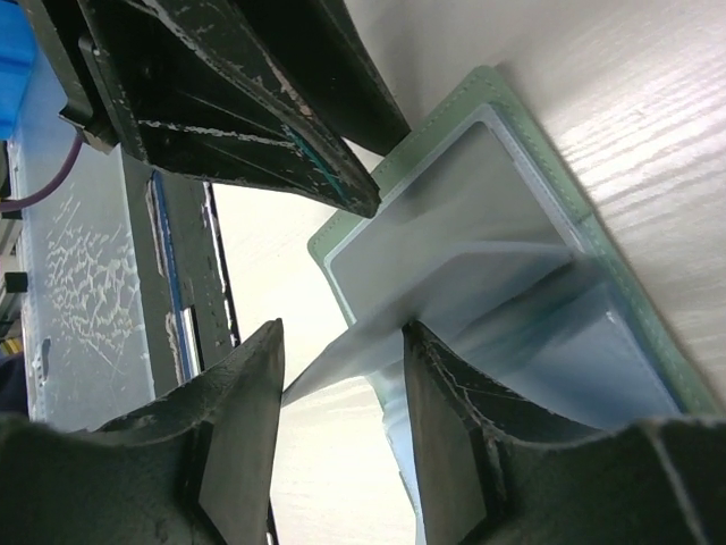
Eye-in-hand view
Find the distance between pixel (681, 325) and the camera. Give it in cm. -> Approximately 12.3cm
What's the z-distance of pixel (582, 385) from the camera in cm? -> Approximately 13.3cm
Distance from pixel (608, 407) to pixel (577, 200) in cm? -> Approximately 5.6cm
